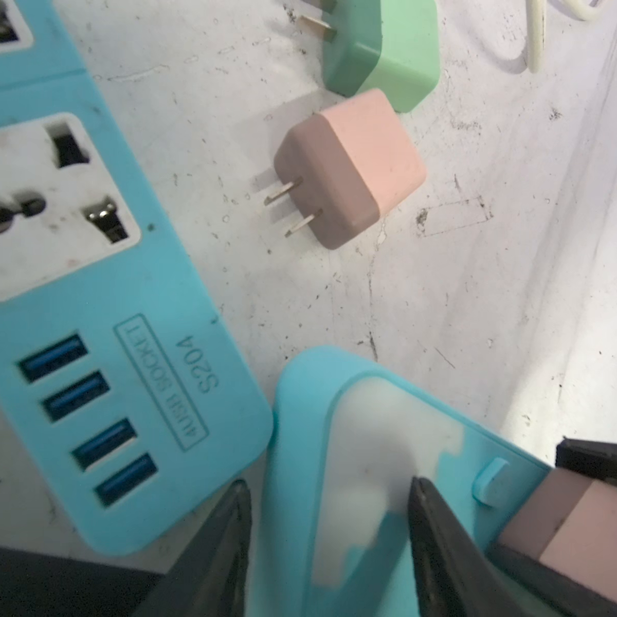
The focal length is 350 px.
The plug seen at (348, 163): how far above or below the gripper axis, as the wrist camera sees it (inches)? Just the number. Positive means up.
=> +2.9
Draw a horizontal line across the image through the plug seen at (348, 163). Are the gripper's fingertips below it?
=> yes
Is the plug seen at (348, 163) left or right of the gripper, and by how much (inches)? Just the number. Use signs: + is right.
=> +0.3
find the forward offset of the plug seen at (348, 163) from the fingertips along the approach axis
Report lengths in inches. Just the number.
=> 2.6
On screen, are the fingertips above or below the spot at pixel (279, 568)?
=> above
